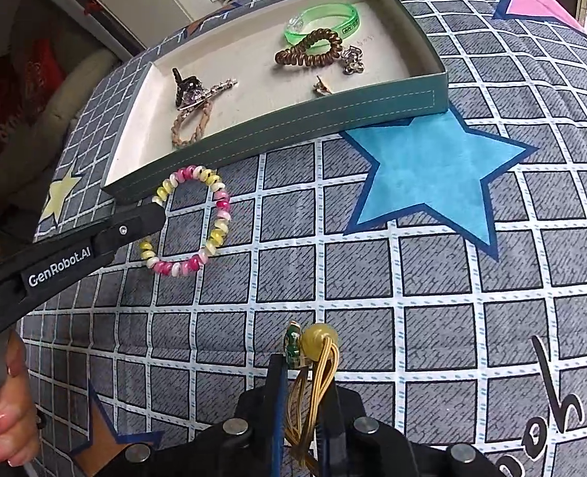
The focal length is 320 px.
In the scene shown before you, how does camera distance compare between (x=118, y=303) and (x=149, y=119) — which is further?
(x=149, y=119)

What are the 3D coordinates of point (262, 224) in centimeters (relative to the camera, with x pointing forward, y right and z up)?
(20.9, -2.0, 0.9)

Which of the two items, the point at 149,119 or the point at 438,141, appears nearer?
the point at 438,141

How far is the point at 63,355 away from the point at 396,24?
0.456 metres

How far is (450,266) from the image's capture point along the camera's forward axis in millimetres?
155

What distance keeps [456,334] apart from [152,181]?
24.8 cm

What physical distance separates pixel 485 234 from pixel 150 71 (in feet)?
1.314

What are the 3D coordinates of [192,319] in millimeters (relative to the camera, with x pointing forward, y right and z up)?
(199, -67, -52)

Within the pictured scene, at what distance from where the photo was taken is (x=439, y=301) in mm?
149

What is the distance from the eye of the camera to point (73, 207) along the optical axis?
33.9cm

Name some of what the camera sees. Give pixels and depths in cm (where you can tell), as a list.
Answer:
- blue star [435, 174]: 17.7 cm
- yellow tie [318, 377]
- checked cloth [409, 294]: 15.7 cm

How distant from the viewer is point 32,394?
25.9 cm

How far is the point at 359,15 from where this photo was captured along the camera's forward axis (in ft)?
0.874

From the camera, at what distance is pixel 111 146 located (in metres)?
0.350

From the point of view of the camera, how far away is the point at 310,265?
0.605 ft

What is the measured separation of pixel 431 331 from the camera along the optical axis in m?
0.145

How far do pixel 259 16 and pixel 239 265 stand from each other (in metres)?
0.293

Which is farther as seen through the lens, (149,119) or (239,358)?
(149,119)
